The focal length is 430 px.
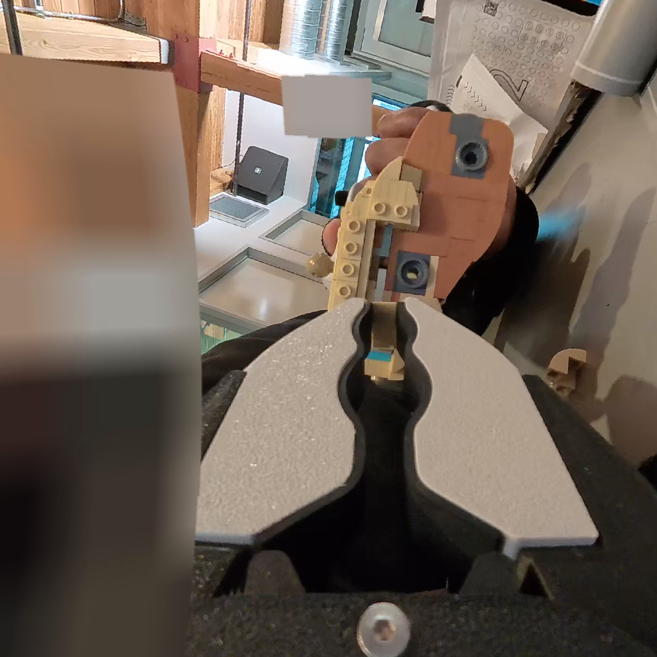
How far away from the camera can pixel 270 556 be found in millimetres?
61

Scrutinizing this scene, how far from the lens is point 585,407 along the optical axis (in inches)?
6.36

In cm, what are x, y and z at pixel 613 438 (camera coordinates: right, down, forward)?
(9.7, 3.8, 13.5)

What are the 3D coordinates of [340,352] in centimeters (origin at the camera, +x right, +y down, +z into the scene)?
(0.3, 0.6, 10.2)

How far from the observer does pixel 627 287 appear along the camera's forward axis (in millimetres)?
160

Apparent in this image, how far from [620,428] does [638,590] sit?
0.098 metres

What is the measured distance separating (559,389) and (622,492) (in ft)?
0.430

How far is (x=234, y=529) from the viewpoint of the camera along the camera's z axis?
66 mm

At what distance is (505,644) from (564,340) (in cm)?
19.2

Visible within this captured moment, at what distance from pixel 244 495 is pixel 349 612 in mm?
26

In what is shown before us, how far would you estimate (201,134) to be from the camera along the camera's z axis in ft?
11.522

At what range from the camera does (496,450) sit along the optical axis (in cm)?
7.4

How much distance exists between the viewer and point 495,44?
370 mm

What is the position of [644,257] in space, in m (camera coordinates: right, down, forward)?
(0.124, -0.028, 0.155)

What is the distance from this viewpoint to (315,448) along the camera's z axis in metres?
0.078

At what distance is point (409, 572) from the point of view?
29.0cm
